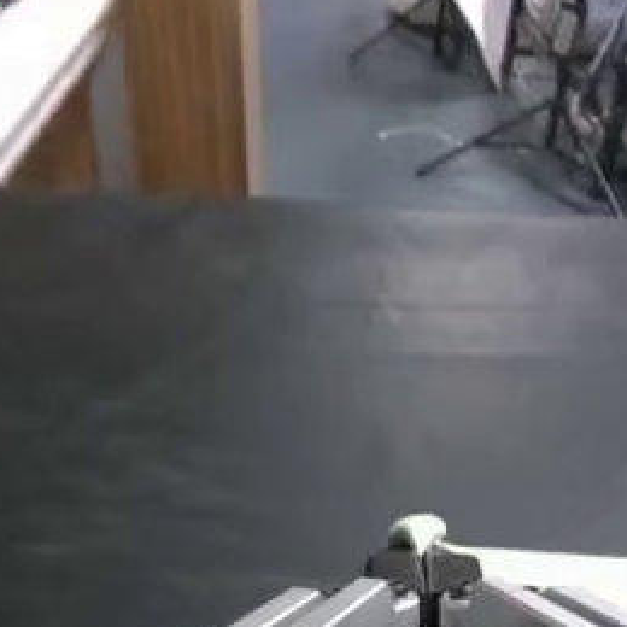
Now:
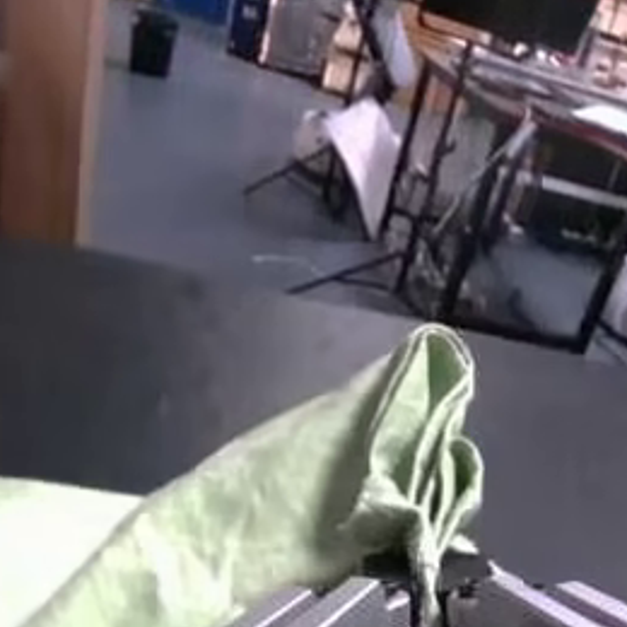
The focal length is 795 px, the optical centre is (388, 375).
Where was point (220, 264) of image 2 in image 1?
[346, 146]
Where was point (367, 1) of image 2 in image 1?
out of view
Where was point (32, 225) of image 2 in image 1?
[191, 152]
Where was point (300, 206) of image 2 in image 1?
[411, 64]
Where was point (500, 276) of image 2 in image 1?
out of view
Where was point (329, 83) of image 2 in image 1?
out of view
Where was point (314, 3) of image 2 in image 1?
out of view
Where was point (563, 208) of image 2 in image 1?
out of view
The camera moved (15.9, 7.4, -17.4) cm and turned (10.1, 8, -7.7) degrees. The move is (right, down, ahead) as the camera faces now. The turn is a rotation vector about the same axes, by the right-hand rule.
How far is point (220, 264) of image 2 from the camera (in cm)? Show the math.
Same point in image 1: (346, 146)
Lens distortion: small
Without the rotation = (346, 146) rotated by (-10.1, -8, 7.7) degrees = (258, 279)
Disparity in x = 258 - 220 = 38 px
Pixels from centre = 258 - 388 = -130 px
Depth = (focal length · move right - pixels from centre · move ahead) / disparity = (795 · 15.9 - (-130) · (-17.4)) / 38 = (12640.5 - 2262) / 38 = 10378.5 / 38 = 273.1 cm
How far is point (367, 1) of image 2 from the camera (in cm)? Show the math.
Same point in image 1: out of view, so can't triangulate
Depth ≈ 340.5 cm
